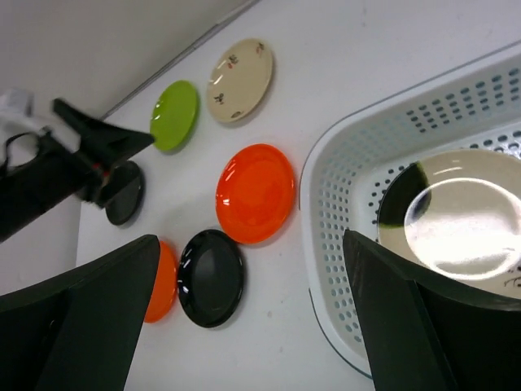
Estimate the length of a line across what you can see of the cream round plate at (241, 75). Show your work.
Physical size ≈ 15.1 cm
Edge pixels: (216, 118), (263, 42)
Size in the image = √((263 − 216)² + (118 − 42)²) = 89 px
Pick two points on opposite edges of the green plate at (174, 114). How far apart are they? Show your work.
Physical size ≈ 14.9 cm
Edge pixels: (157, 147), (190, 83)
Size in the image = √((190 − 157)² + (147 − 83)²) = 72 px
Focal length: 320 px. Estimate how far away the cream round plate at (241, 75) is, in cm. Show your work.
Depth = focal length × physical size / size in the image = 320 × 15.1 / 89 = 54.3 cm
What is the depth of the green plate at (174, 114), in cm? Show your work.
Depth = focal length × physical size / size in the image = 320 × 14.9 / 72 = 66.2 cm
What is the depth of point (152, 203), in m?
0.67
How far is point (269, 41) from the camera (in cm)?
54.0
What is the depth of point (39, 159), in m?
0.36
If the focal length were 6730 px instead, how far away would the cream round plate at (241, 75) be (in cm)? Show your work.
Depth = focal length × physical size / size in the image = 6730 × 15.1 / 89 = 1141.8 cm
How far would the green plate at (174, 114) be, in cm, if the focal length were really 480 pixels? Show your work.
Depth = focal length × physical size / size in the image = 480 × 14.9 / 72 = 99.3 cm
